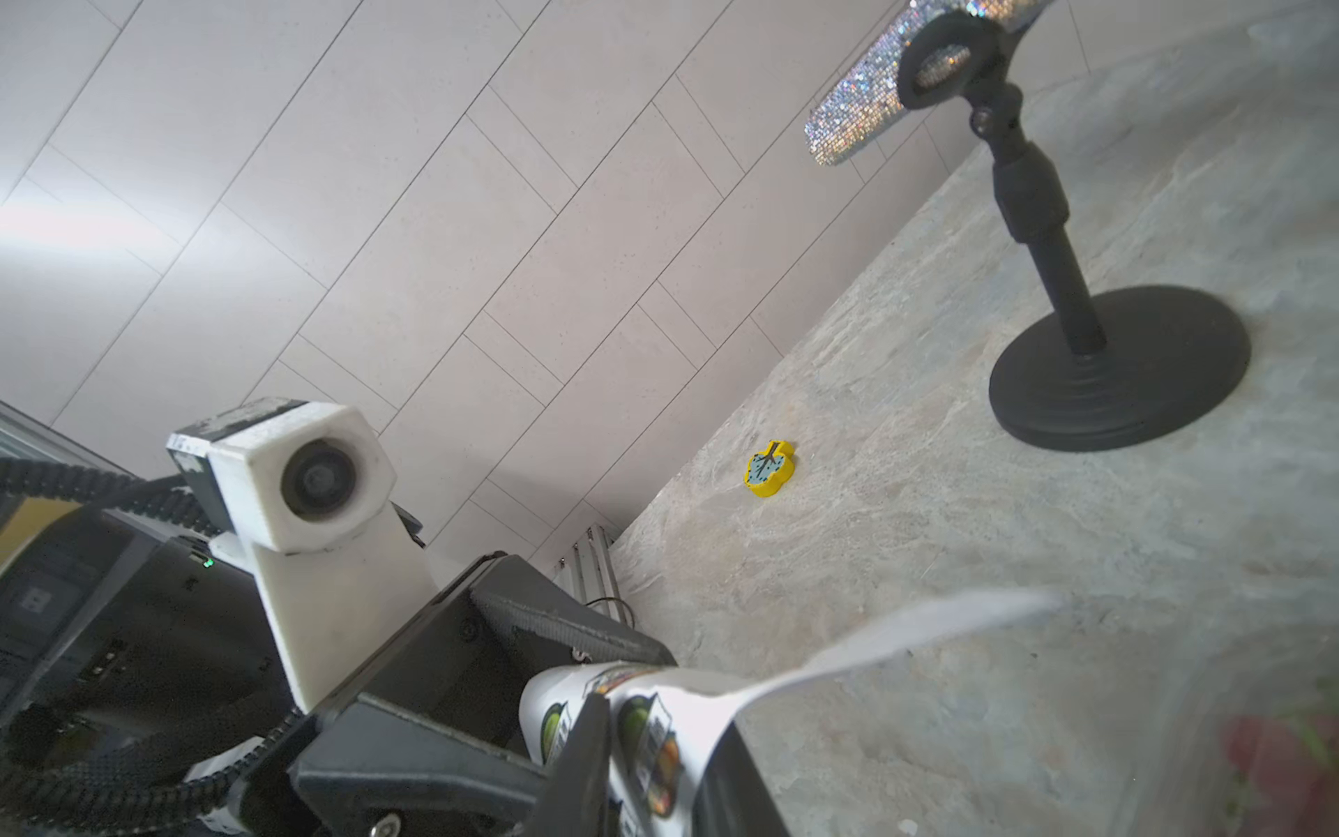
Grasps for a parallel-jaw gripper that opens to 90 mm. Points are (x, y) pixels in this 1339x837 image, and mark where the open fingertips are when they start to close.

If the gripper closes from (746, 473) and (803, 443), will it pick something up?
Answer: Yes

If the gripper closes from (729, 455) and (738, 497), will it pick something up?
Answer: No

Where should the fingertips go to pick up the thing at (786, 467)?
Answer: [[746, 498], [801, 440]]

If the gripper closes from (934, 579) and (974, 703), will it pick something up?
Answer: No

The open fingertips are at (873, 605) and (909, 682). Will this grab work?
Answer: Yes

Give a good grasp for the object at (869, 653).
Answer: [[867, 612], [893, 686]]

